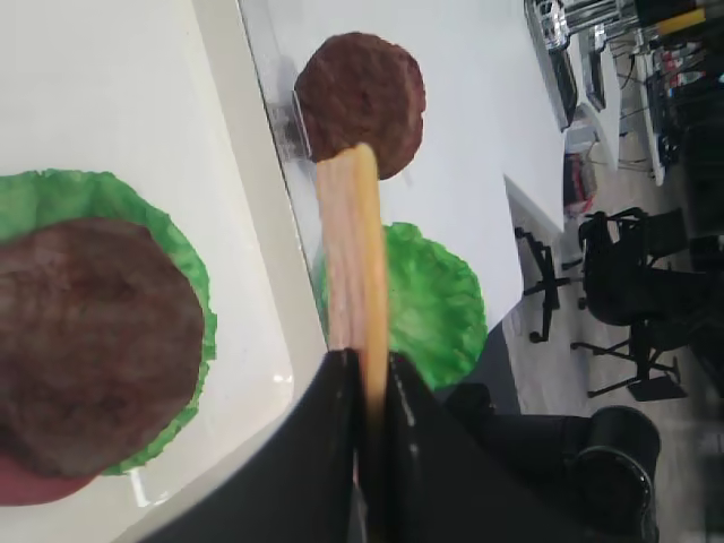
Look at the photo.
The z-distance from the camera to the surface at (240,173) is 0.32m.
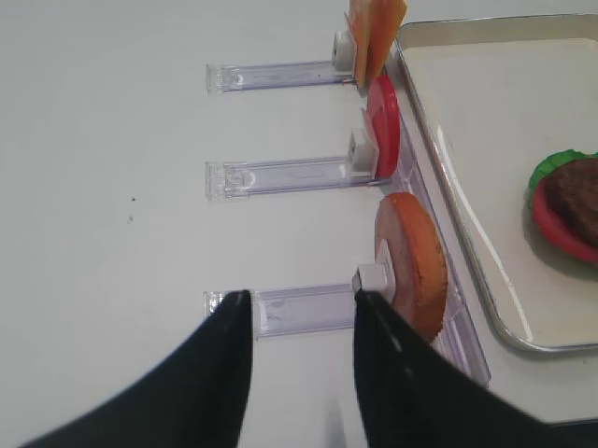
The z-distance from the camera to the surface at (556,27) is 0.51m.
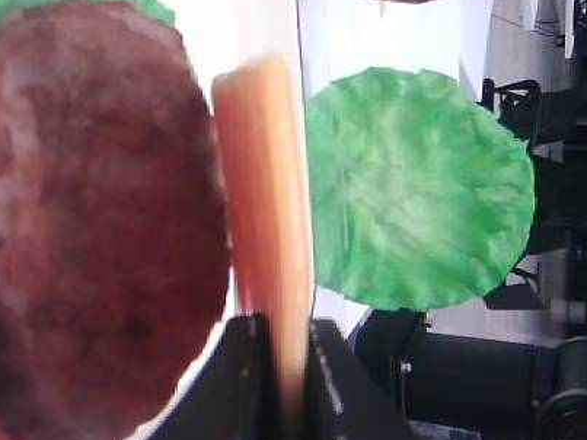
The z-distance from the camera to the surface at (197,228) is 0.17m.
